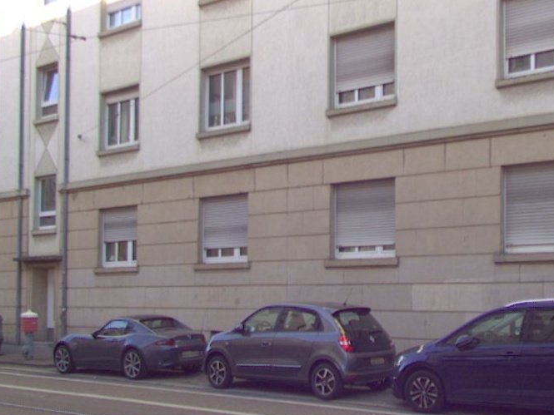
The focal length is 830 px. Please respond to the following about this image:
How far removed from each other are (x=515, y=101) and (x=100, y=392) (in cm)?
913

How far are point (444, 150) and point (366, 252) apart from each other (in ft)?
9.96

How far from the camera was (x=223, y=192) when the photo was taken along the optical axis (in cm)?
2049

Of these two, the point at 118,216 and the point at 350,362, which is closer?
the point at 350,362

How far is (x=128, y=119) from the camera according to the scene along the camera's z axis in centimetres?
2348

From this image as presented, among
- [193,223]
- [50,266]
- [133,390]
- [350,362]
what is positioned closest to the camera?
[350,362]

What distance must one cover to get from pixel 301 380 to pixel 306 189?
6.15m

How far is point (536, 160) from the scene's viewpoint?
1511 centimetres

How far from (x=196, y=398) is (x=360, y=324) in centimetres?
294

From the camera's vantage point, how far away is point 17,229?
86.7 feet

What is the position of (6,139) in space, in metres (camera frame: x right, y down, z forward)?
(-8.55, -2.06, 27.25)

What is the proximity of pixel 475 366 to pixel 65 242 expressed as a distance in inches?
635

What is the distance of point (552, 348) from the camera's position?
34.4 ft

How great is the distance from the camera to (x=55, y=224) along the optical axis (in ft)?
82.5

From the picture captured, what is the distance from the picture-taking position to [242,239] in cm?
2015

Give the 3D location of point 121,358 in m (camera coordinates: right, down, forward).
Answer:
(-3.08, 2.94, 16.57)

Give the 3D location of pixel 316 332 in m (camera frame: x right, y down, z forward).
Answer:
(0.65, 1.99, 13.49)

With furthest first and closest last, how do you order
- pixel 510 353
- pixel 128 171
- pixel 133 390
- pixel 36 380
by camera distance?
pixel 128 171 → pixel 36 380 → pixel 133 390 → pixel 510 353

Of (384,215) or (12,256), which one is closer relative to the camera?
(384,215)

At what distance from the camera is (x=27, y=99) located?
26.6 m

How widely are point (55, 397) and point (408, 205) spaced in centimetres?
781

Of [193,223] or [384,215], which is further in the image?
[193,223]

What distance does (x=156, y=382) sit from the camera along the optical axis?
1627 centimetres
